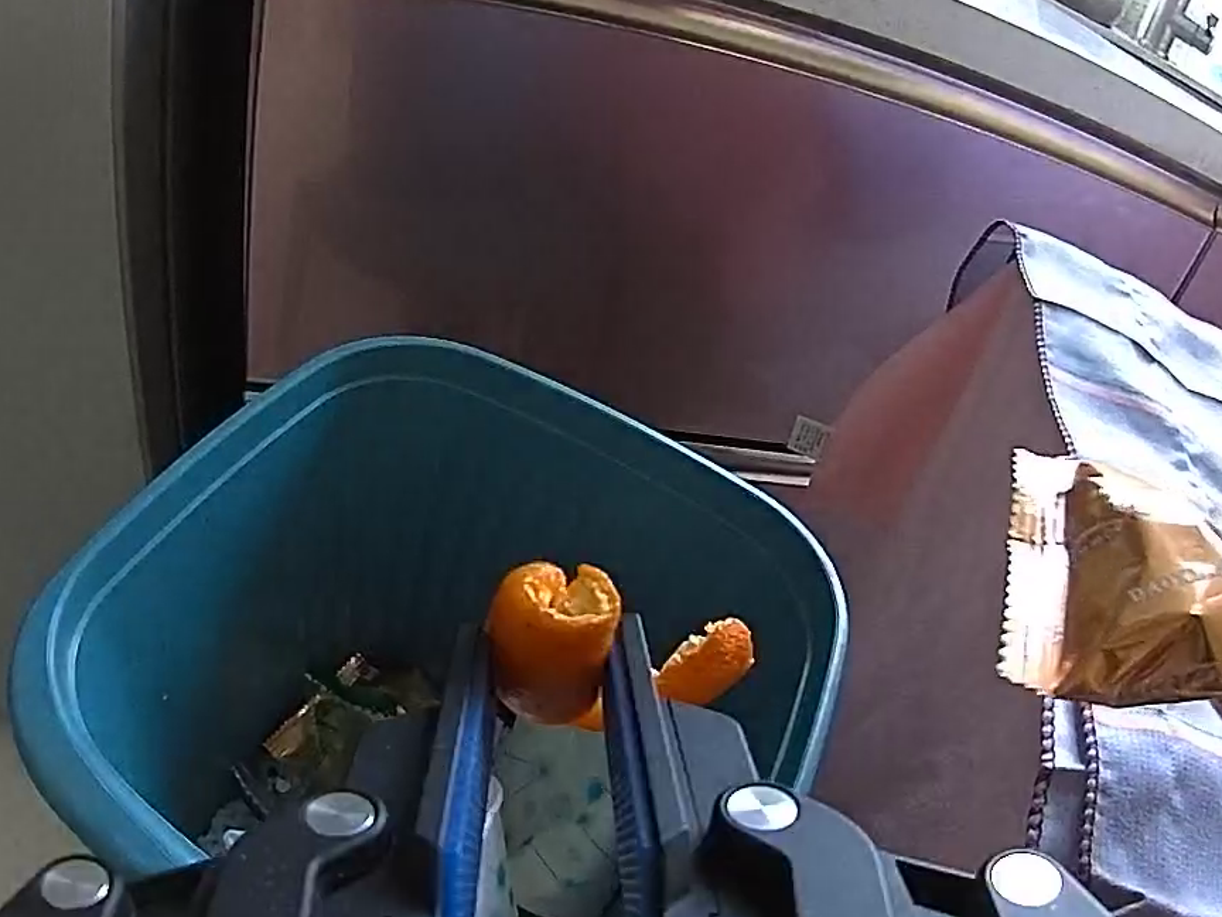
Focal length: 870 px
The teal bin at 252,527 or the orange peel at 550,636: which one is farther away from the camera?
the teal bin
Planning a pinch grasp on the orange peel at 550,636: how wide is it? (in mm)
around 16 millimetres
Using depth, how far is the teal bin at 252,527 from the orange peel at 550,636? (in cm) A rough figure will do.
around 19 centimetres
